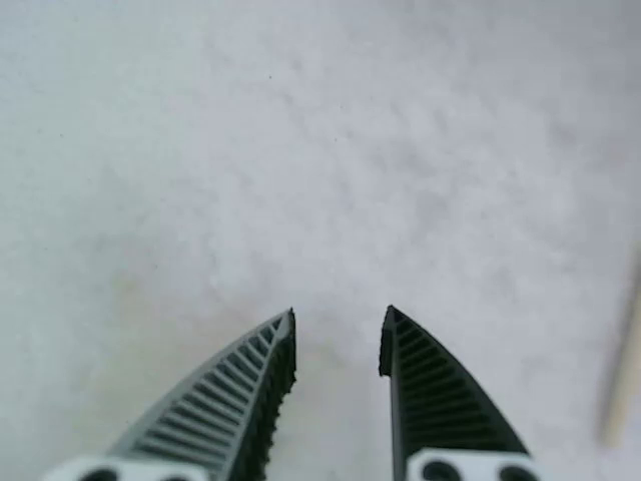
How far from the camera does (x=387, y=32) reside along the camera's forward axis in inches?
6.56

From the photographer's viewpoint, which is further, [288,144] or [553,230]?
[288,144]

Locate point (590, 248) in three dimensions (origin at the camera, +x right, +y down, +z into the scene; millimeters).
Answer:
(84, 2, 142)

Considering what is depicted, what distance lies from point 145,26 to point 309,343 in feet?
0.495

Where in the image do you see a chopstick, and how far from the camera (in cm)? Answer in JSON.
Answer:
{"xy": [623, 381], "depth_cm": 13.6}

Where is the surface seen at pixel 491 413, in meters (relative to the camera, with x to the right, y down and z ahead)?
(0.034, 0.034, 0.090)

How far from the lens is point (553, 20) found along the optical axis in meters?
0.152

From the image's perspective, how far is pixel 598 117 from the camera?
14.5 centimetres

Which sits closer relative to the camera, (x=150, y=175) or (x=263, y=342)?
(x=263, y=342)

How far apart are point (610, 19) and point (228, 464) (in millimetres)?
172

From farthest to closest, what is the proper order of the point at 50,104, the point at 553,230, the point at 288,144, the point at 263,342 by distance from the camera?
the point at 50,104, the point at 288,144, the point at 553,230, the point at 263,342

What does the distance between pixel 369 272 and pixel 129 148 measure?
0.114m

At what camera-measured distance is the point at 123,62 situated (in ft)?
0.643

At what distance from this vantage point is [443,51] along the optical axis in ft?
0.527

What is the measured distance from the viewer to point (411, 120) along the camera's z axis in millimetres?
161

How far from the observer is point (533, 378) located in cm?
14.2

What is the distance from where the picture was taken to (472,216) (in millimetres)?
152

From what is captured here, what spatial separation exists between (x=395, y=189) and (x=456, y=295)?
4.2 cm
